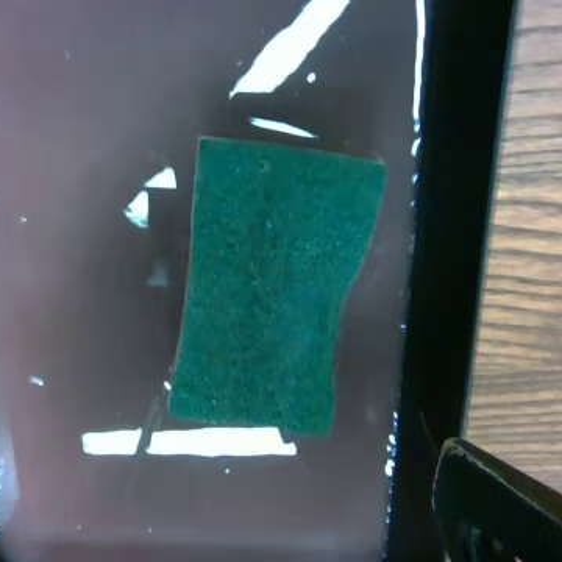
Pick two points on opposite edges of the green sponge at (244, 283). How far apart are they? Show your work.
Real size ≈ 5.0 cm
Edge pixels: (187, 277), (345, 295)
Apparent size = sqrt((345 - 187)^2 + (295 - 277)^2) = 159 px
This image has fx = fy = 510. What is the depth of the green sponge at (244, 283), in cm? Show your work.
Depth = focal length * real size / apparent size = 510 * 5.0 / 159 = 16.0 cm
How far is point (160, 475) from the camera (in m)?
0.21
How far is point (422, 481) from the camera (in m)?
0.19
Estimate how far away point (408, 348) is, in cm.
18.7
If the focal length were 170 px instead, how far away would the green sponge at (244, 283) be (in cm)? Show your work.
Depth = focal length * real size / apparent size = 170 * 5.0 / 159 = 5.3 cm
